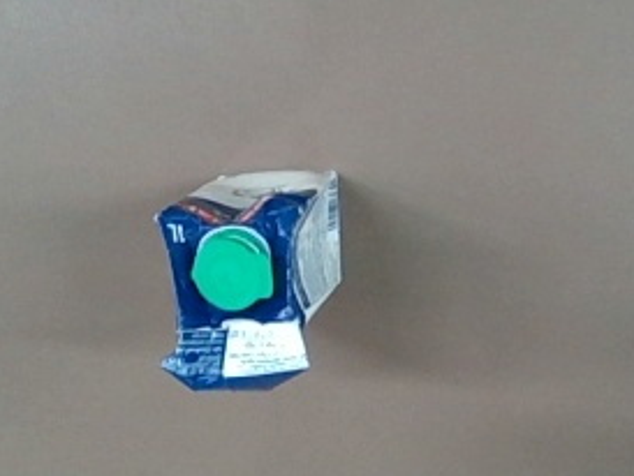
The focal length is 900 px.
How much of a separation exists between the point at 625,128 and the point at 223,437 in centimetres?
32.1

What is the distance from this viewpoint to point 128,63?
0.553 meters

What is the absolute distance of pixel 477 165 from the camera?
0.544 meters

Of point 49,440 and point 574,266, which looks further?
point 49,440

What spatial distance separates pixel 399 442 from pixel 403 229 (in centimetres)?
13.9

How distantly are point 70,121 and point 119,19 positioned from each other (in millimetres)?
70

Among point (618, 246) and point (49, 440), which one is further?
point (49, 440)

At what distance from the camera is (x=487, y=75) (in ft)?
1.755

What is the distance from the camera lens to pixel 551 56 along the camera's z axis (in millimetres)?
530

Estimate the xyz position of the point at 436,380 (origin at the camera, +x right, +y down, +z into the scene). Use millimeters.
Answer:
(76, 90, 569)

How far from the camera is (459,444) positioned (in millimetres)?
574

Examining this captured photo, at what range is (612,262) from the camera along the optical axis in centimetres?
54.7

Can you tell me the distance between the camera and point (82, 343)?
1.921 feet

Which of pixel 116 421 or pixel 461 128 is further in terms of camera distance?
pixel 116 421

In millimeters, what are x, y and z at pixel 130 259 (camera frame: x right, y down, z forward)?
(-118, 14, 574)

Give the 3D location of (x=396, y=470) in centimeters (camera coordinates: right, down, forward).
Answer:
(5.2, 15.1, 58.1)

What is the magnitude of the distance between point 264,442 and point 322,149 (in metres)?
0.194

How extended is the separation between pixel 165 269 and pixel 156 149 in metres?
0.076

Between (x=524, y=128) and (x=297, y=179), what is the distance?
141mm

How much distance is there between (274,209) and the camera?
1.289 ft

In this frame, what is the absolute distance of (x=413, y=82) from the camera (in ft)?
1.770
